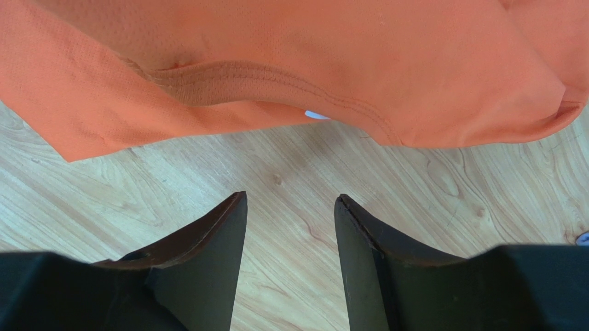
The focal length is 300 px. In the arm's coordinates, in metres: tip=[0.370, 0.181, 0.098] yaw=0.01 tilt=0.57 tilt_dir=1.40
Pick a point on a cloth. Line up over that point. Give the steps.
Cloth: pixel (356, 65)
Spot straight below the gripper: (278, 153)
Gap right in the picture ≈ 0.042 m
Gap up in the picture ≈ 0.064 m
Picture right, in the arm's axes = (cos(yaw), sin(yaw)) = (cos(0.01), sin(0.01)) = (1.000, 0.010)
Picture up, in the arm's axes = (-sin(yaw), cos(yaw)) = (-0.010, 1.000)
Move = gap right · picture right + gap up · picture up = 0.042 · (1.000, 0.010) + 0.064 · (-0.010, 1.000) = (0.041, 0.064) m
Goal = tip + move = (0.370, 0.181) + (0.041, 0.064) = (0.411, 0.245) m
Distance to move = √(0.041² + 0.064²) = 0.076 m
Lined up before the move (within 0.02 m)? 0.076 ≥ 0.02, so no
